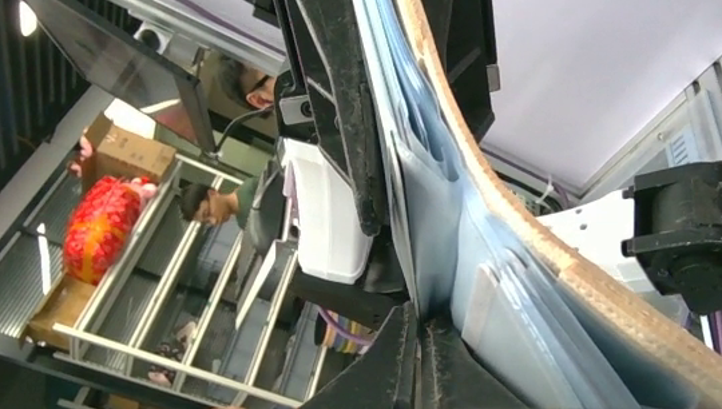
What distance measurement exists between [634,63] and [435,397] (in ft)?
2.155

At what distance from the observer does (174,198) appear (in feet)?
14.260

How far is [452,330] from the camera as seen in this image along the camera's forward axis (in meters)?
0.117

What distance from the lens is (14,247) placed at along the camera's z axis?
406.2cm

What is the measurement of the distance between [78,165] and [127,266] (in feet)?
2.654

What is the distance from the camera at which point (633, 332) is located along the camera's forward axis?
0.073 meters

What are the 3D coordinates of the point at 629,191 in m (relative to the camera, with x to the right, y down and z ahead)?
(0.188, -0.009, 0.388)

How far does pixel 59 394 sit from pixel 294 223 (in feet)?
13.934

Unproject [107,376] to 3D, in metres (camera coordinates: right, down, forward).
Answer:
(-1.568, 1.078, 3.720)

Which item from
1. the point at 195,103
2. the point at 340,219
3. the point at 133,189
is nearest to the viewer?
the point at 340,219

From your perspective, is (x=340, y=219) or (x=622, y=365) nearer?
(x=622, y=365)

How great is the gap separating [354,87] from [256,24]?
1.989ft

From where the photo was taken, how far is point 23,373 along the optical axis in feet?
13.140

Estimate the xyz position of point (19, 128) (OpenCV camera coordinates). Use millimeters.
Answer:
(-2221, -483, 4104)

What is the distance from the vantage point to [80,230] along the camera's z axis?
3721mm

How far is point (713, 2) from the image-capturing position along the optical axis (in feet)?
1.859

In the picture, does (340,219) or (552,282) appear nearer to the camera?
(552,282)

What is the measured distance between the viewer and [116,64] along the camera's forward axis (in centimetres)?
68.2

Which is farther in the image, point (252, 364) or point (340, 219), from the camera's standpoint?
point (252, 364)

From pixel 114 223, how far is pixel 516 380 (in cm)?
402.8

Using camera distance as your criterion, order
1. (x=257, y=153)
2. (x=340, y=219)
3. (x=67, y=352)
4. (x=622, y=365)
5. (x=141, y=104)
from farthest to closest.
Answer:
(x=257, y=153), (x=67, y=352), (x=141, y=104), (x=340, y=219), (x=622, y=365)

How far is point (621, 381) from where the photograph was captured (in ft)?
0.254

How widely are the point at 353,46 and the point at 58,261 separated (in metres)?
4.422
